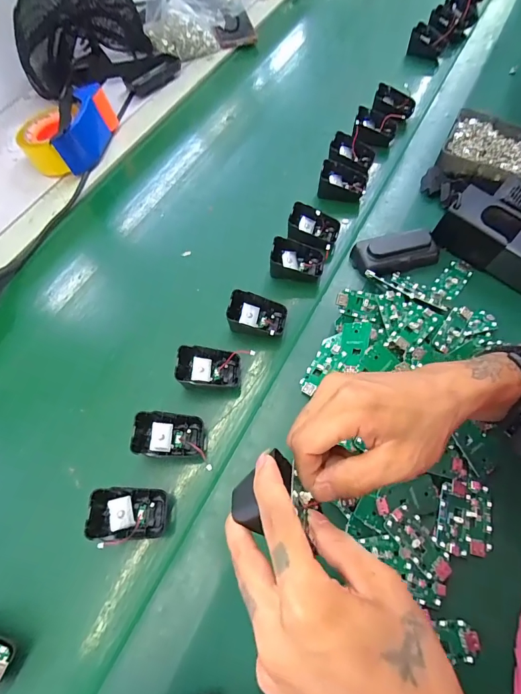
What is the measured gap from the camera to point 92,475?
39.9cm

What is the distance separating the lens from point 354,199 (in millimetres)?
552

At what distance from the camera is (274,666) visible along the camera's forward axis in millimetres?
168

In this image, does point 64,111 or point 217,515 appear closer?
point 217,515

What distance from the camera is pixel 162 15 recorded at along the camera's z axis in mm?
704

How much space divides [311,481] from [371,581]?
0.211ft

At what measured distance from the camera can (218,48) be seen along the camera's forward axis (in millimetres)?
742

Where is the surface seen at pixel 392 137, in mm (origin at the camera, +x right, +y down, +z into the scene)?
(212, -337, 613)

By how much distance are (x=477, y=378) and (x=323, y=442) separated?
121 millimetres

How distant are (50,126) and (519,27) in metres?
0.859

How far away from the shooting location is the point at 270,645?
0.173m

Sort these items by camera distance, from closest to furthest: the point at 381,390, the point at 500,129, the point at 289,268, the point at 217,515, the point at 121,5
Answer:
the point at 381,390 < the point at 217,515 < the point at 289,268 < the point at 500,129 < the point at 121,5

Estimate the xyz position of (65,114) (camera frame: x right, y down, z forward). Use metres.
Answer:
(-0.306, -0.364, 0.597)

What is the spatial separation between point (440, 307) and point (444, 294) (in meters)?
0.040

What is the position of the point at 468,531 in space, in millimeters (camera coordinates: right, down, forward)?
(194, 171, 355)

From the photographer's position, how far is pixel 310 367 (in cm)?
42.8

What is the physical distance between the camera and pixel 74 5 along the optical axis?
689mm

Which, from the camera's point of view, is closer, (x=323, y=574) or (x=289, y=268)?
(x=323, y=574)

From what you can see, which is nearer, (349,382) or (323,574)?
(323,574)

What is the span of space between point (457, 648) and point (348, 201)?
52.6 cm

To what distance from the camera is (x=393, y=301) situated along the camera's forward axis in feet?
1.430

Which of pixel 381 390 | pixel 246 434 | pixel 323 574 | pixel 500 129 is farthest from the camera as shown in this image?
pixel 500 129

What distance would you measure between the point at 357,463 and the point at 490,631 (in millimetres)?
334
